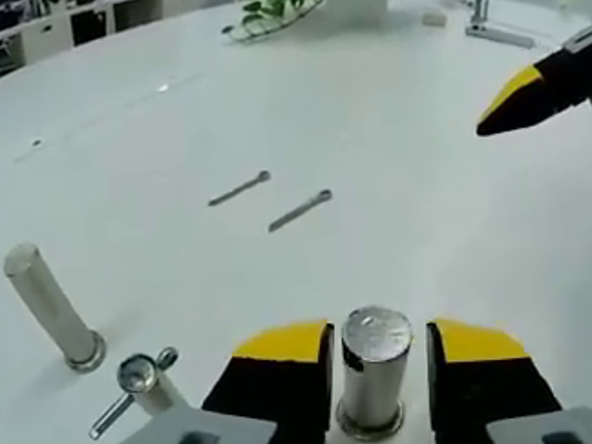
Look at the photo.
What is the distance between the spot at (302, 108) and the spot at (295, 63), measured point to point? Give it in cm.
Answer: The distance is about 17.4 centimetres.
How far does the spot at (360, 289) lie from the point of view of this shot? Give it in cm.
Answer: About 19.9 centimetres from the camera.
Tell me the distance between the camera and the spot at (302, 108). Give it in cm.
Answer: 38.6 centimetres.
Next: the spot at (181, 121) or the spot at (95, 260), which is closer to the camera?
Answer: The closer one is the spot at (95, 260).
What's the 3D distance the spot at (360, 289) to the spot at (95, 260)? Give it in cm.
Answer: The distance is about 16.5 centimetres.
